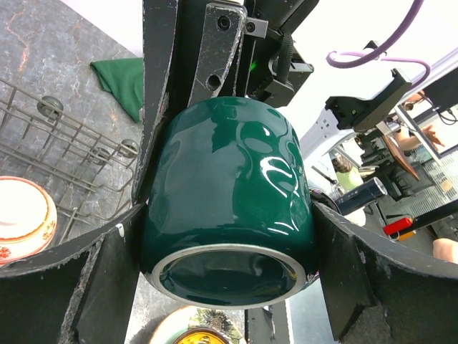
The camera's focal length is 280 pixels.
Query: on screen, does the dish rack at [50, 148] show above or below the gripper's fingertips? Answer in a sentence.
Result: The dish rack at [50, 148] appears above the gripper's fingertips in the picture.
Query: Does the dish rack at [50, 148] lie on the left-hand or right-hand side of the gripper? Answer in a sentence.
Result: For alignment with the dish rack at [50, 148], the direction of travel is left.
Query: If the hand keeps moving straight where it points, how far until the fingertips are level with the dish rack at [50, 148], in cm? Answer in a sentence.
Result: The forward offset of the dish rack at [50, 148] from the gripper's fingertips along the gripper's axis is 23.2 cm.
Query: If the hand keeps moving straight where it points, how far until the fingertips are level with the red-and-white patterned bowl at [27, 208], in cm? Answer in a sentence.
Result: Looking down the gripper's axis, the fingertips are behind the red-and-white patterned bowl at [27, 208] by 9.2 cm.
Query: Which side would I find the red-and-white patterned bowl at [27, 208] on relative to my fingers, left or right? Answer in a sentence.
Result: From the hand's current position, the red-and-white patterned bowl at [27, 208] is to the left.
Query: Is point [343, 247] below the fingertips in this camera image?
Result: Yes.
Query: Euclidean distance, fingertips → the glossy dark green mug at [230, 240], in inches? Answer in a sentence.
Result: Distance from the claw tips to the glossy dark green mug at [230, 240] is estimated at 1.8 in.
